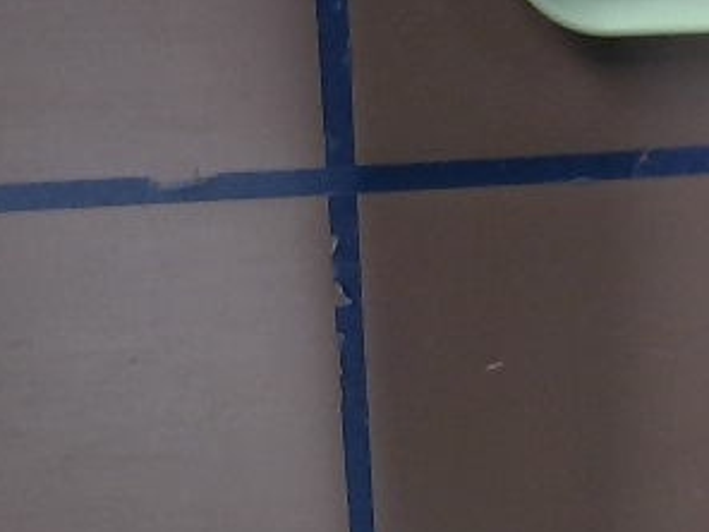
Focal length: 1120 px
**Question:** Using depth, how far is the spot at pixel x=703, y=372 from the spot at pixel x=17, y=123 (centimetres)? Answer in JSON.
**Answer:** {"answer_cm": 25.4}

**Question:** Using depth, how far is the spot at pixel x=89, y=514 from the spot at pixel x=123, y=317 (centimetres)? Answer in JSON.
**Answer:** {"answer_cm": 8.5}

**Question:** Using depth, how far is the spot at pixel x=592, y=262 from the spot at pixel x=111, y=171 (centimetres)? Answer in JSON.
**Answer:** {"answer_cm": 16.7}

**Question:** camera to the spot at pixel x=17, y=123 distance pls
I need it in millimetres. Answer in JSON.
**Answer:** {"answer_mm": 370}

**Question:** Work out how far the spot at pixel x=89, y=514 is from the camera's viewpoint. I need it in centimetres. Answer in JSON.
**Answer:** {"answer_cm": 42.6}

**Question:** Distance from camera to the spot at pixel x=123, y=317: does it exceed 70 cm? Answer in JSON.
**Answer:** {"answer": false}

